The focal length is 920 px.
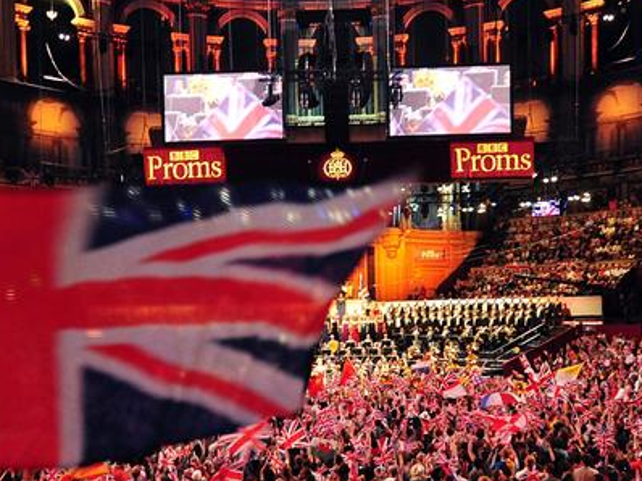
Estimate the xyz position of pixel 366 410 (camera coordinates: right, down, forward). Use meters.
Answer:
(0.85, 3.13, 16.94)

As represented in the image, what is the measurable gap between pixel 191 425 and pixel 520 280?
35616 millimetres

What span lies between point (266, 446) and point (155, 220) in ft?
33.3

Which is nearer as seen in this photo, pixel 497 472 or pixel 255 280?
pixel 255 280

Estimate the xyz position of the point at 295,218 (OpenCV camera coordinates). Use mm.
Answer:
(-102, -88, 3750)

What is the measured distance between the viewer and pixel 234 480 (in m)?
9.12

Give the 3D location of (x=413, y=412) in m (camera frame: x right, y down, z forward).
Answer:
(1.69, 3.14, 16.79)

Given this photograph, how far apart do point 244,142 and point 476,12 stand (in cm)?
1743

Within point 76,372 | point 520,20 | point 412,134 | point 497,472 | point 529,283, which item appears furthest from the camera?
point 520,20

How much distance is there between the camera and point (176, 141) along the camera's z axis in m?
31.0

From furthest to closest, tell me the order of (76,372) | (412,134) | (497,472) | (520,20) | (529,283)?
(520,20), (529,283), (412,134), (497,472), (76,372)

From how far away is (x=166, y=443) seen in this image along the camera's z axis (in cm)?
329

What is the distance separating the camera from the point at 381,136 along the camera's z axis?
39547mm

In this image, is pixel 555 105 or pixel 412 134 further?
pixel 555 105

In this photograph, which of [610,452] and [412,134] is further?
[412,134]

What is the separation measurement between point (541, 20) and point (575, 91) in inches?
163

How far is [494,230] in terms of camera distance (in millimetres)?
43966

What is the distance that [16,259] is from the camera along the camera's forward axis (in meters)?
3.26

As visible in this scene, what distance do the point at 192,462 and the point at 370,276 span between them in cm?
2976

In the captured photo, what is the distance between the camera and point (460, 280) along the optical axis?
136 feet

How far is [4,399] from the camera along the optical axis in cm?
319

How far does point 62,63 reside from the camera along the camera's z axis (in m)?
42.2

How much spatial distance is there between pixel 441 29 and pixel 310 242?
43.7 m
